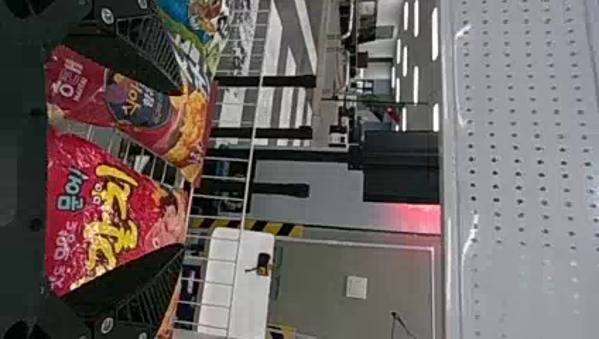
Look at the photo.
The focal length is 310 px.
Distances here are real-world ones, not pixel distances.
The segment joining the spot at x=98, y=163 and the spot at x=500, y=291 has a length of 40.7cm.
The depth of the spot at x=500, y=291 is 32.9cm.
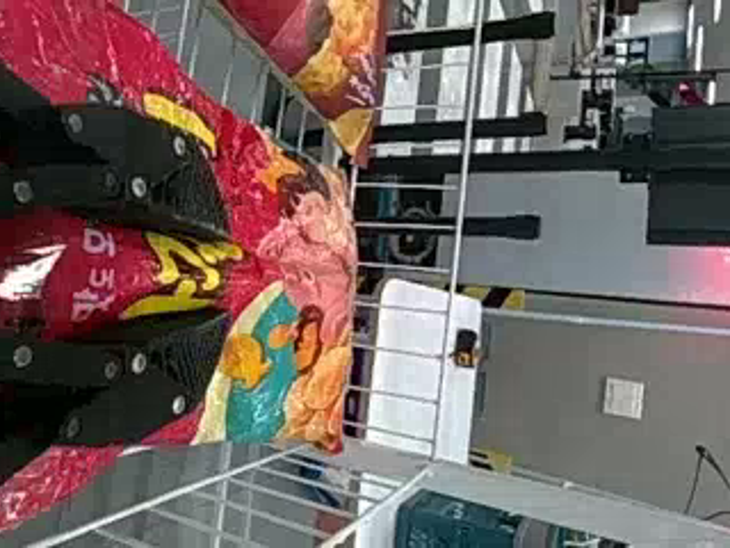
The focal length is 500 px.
The segment joining the spot at x=569, y=430 and the spot at x=427, y=44 has a length of 143.4cm.
The depth of the spot at x=427, y=44 is 166.3cm.
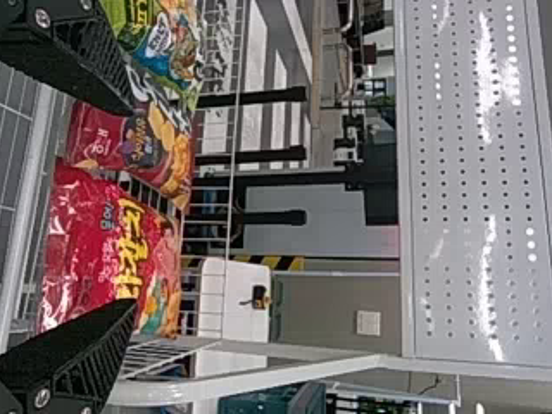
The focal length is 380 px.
The segment joining the spot at x=235, y=328 and the spot at x=442, y=138 has a length of 85.9cm.
The depth of the spot at x=442, y=138 is 51.2cm.
